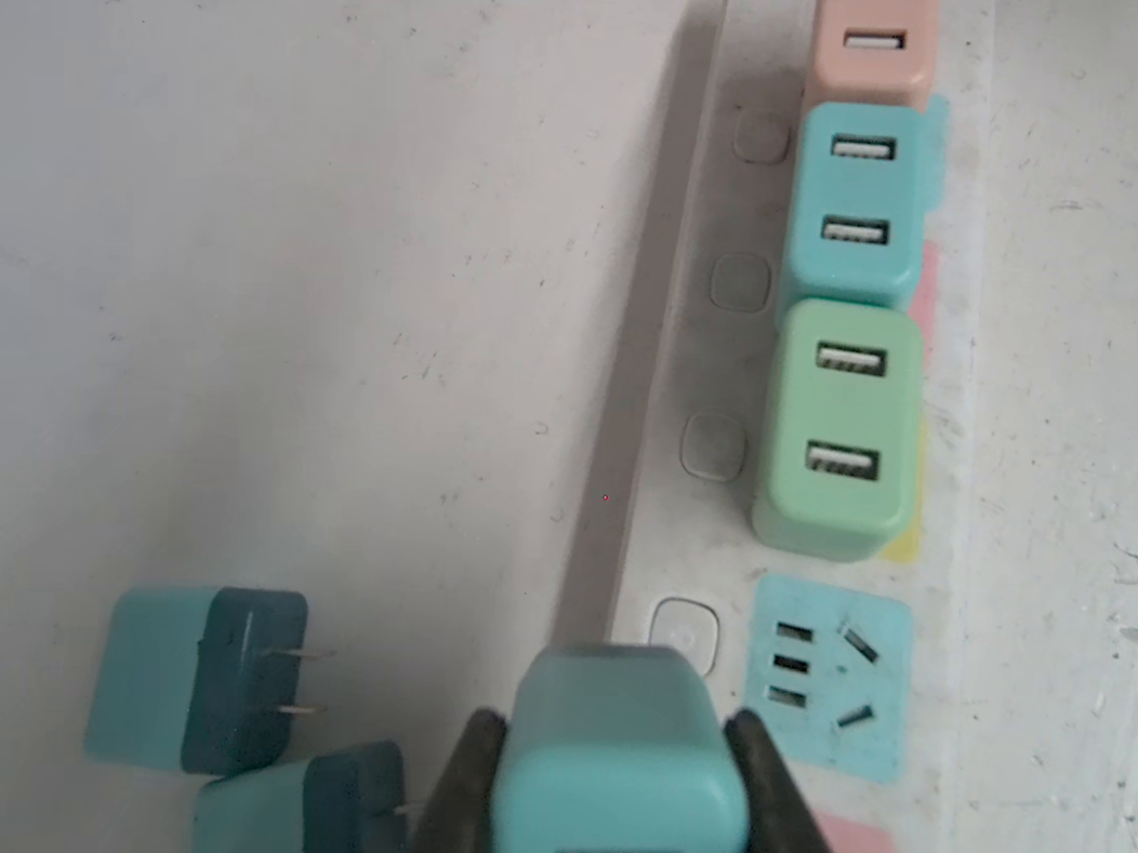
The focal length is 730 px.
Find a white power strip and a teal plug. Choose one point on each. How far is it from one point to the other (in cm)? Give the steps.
White power strip: pixel (693, 550), depth ≈ 17.2 cm
Teal plug: pixel (621, 798), depth ≈ 7.2 cm
Difference across the image ≈ 1.9 cm
Depth difference = 17.2 - 7.2 = 10.0 cm
Distance = sqrt(difference across the image^2 + depth difference^2) = sqrt(1.9^2 + 10.0^2) = 10.2 cm
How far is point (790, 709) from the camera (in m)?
0.16
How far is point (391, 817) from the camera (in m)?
0.18
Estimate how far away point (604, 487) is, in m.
0.21
